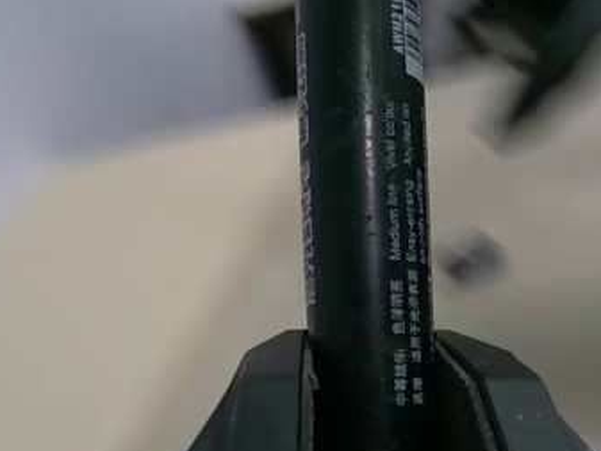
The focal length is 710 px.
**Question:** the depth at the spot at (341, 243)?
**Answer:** 0.091 m.

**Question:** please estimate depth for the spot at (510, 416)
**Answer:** 0.069 m.

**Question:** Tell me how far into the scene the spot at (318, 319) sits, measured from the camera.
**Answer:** 0.091 m.

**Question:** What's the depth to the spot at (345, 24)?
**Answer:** 0.095 m.

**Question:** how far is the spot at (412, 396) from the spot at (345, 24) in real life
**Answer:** 0.049 m.

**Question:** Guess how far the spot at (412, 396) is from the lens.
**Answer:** 0.086 m.

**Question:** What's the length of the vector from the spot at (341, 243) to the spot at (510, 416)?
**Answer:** 0.032 m.

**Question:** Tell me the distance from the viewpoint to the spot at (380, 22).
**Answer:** 0.095 m.

